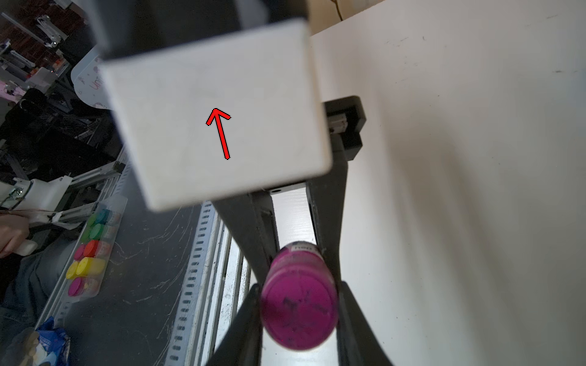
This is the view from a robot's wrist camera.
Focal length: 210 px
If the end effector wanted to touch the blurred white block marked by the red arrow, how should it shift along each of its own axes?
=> left by 1.7 cm, then up by 8.1 cm, then back by 2.0 cm
